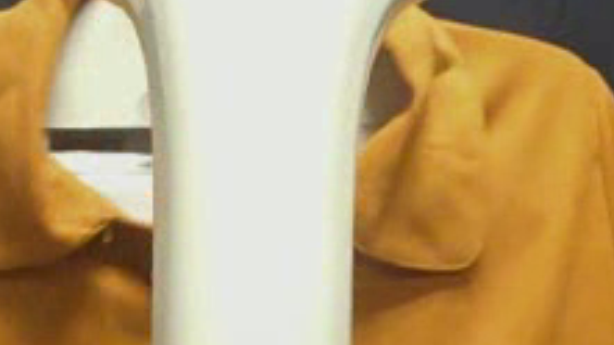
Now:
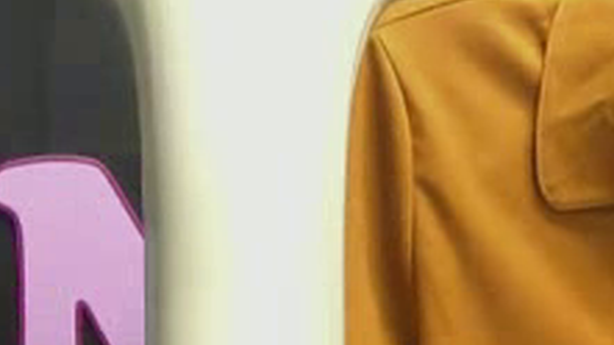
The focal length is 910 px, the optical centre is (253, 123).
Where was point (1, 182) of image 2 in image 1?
out of view
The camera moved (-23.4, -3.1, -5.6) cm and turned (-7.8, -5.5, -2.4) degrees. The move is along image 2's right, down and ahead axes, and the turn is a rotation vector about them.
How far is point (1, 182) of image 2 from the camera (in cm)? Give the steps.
In image 1: out of view, so can't triangulate
Depth by eye ≈ 88.6 cm
